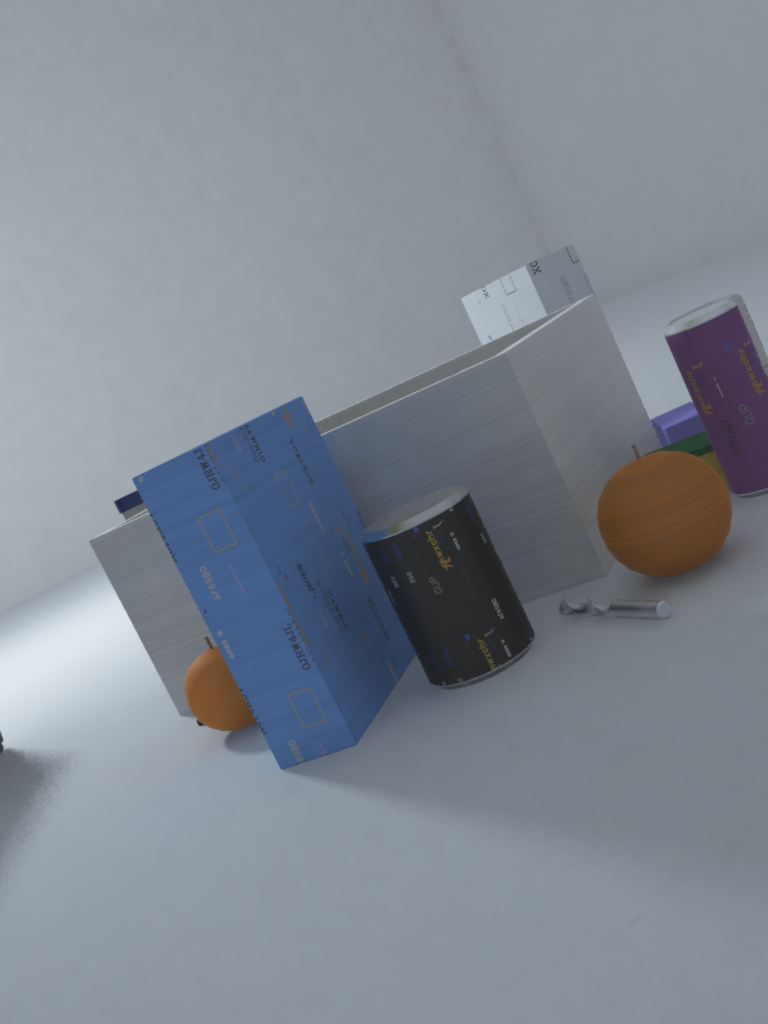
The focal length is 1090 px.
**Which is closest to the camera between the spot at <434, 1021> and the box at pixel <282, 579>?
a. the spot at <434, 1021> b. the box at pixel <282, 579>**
a. the spot at <434, 1021>

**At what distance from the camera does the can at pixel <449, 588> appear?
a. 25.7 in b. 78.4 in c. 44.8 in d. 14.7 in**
a. 25.7 in

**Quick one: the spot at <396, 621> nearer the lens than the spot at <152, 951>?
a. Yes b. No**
b. No

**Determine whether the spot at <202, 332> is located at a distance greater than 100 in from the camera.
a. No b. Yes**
b. Yes

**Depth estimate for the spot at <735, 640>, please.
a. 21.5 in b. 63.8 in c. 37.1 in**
a. 21.5 in

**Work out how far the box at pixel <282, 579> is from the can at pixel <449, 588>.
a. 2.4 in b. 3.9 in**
b. 3.9 in

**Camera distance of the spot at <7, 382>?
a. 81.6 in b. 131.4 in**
b. 131.4 in

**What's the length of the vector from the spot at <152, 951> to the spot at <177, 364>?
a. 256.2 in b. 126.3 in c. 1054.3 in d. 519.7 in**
b. 126.3 in

